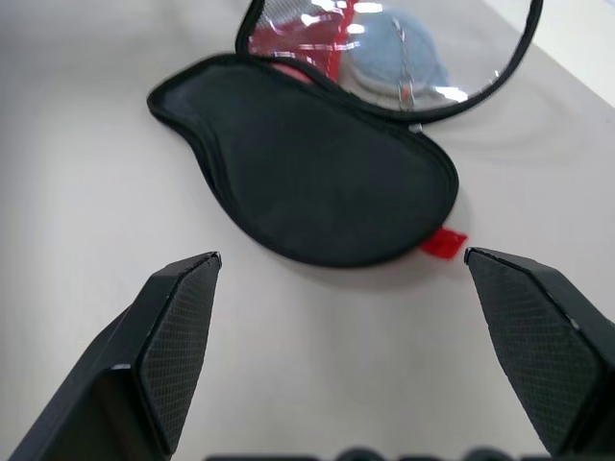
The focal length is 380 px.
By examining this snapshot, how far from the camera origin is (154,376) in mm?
63

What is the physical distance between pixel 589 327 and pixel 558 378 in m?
0.011

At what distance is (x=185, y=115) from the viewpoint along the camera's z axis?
0.851 feet

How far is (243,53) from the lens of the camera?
293 mm

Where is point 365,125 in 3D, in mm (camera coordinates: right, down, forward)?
(43, -73, 264)

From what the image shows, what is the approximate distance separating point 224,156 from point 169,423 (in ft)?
0.633

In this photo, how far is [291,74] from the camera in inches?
11.27

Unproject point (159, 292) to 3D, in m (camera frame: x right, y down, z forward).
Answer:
(-0.027, 0.012, 0.072)

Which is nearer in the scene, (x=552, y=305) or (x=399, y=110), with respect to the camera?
(x=552, y=305)

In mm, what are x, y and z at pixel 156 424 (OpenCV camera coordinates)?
(-25, 33, 64)

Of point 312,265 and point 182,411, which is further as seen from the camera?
point 312,265

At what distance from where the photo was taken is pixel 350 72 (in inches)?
11.82

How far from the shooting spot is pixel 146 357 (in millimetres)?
60

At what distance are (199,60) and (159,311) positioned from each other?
10.88 inches

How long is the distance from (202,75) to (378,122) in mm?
134

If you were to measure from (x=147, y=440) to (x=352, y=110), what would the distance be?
247 millimetres

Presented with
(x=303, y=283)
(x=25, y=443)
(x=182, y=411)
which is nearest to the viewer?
(x=25, y=443)

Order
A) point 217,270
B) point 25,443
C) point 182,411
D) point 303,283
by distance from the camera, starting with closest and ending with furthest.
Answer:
point 25,443 < point 182,411 < point 217,270 < point 303,283

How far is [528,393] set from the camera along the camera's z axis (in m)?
0.076

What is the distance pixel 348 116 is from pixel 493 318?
0.204m

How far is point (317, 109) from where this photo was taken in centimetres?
27.1

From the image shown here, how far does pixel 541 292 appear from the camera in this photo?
0.237ft
